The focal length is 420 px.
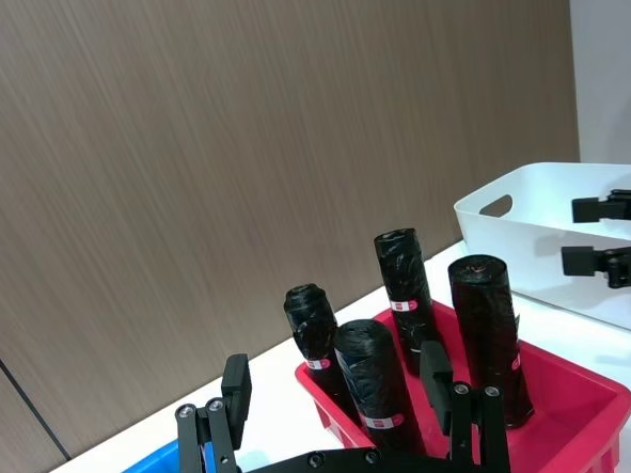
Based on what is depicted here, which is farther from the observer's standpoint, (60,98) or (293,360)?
(293,360)

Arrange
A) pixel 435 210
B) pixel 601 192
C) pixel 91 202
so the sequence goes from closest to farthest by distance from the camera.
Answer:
pixel 91 202 < pixel 601 192 < pixel 435 210

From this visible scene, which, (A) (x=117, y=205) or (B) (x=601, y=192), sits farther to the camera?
(B) (x=601, y=192)

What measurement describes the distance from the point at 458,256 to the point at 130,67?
556 millimetres

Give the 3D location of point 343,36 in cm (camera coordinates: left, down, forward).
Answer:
(-3.8, -27.6, 57.1)

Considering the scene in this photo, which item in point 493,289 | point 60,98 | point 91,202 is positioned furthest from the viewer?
point 91,202

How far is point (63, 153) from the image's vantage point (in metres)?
0.457

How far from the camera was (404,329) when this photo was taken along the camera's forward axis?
0.459 metres

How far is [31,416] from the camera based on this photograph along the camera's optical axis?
501 mm

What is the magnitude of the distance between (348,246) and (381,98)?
0.227 m

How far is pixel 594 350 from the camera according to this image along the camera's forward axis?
439mm

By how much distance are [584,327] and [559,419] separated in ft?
0.485

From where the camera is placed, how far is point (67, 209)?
1.546ft

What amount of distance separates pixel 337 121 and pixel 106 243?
34.3 cm

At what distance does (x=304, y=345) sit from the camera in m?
0.394

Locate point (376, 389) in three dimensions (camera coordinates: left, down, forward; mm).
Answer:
(-44, 110, 306)

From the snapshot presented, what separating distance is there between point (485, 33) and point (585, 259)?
1.835ft

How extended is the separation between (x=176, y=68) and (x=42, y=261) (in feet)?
0.878

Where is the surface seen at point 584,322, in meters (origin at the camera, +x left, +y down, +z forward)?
(-0.306, 0.098, 0.475)

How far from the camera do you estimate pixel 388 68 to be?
613 millimetres

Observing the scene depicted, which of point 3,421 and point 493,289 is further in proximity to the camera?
point 3,421

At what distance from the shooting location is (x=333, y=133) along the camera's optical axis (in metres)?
0.597

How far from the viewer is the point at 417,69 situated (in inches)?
25.09
